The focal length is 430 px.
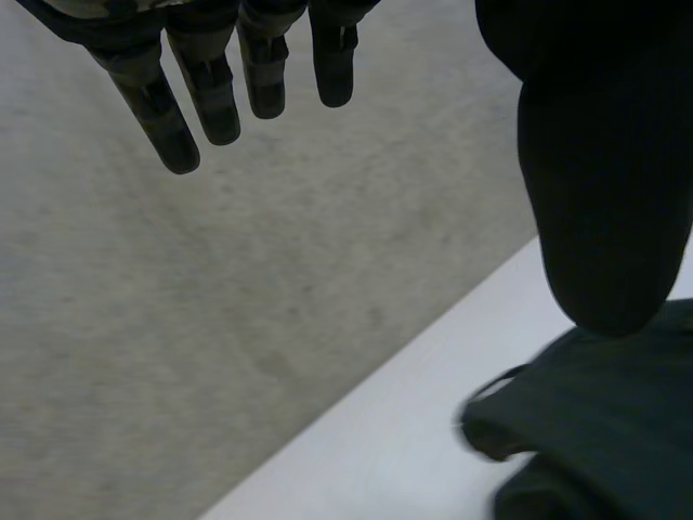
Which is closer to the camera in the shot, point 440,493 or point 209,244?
point 440,493

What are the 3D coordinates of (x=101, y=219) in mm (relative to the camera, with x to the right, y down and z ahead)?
(-317, -57, 544)

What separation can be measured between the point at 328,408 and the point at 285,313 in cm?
15.6

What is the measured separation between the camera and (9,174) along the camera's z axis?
0.510 metres

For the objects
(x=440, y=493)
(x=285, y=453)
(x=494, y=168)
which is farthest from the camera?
(x=494, y=168)

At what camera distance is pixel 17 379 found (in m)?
0.481

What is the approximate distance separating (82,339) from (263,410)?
0.809ft

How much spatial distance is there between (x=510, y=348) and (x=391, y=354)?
0.242 m

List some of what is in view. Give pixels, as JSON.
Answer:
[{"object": "trousers", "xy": [589, 434]}]

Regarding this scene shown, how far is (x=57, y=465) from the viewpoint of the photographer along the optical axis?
0.485m

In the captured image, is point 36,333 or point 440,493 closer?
point 440,493

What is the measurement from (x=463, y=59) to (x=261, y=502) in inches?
34.07

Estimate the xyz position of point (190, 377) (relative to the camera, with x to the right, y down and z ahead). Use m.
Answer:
(-0.208, 0.150, 0.558)

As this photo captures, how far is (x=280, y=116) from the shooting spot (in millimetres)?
675

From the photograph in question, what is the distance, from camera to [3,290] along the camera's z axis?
1.605ft

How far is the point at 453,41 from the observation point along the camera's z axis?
866mm

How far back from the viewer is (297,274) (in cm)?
64.4

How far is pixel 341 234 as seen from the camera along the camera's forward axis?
0.687 metres
